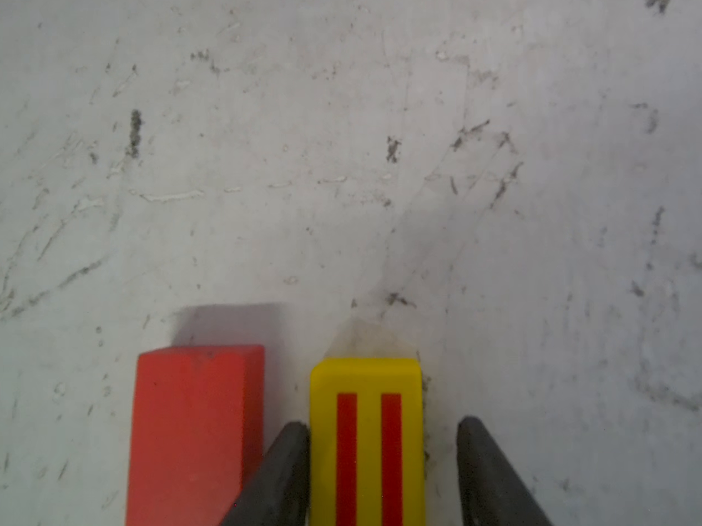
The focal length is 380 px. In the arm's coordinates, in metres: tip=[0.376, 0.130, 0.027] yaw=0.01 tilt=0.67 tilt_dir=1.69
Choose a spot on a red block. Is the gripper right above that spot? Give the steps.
Red block: pixel (198, 392)
Where the gripper would land: (374, 439)
Offset right in the picture ≈ -0.044 m
Offset up in the picture ≈ 0.010 m
Picture right, in the arm's axes = (cos(yaw), sin(yaw)) = (cos(0.01), sin(0.01)) = (1.000, 0.010)
Picture up, in the arm's axes = (-sin(yaw), cos(yaw)) = (-0.010, 1.000)
Move = offset right · picture right + offset up · picture up = -0.044 · (1.000, 0.010) + 0.010 · (-0.010, 1.000) = (-0.044, 0.010) m
New position = tip + move = (0.376, 0.130) + (-0.044, 0.010) = (0.332, 0.140) m
Distance to move = √((-0.044)² + 0.010²) = 0.045 m
Lined up (within 0.02 m)? 0.045 ≥ 0.02, so no
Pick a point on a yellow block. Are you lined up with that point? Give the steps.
Yellow block: pixel (368, 486)
Where the gripper would land: (374, 439)
Offset right in the picture ≈ -0.001 m
Offset up in the picture ≈ -0.009 m
Picture right, in the arm's axes = (cos(yaw), sin(yaw)) = (cos(0.01), sin(0.01)) = (1.000, 0.010)
Picture up, in the arm's axes = (-sin(yaw), cos(yaw)) = (-0.010, 1.000)
Move = offset right · picture right + offset up · picture up = -0.001 · (1.000, 0.010) + (-0.009) · (-0.010, 1.000) = (-0.001, -0.009) m
New position = tip + move = (0.376, 0.130) + (-0.001, -0.009) = (0.375, 0.121) m
Distance to move = √((-0.001)² + (-0.009)²) = 0.009 m
Lined up (within 0.02 m)? 0.009 < 0.02, so yes
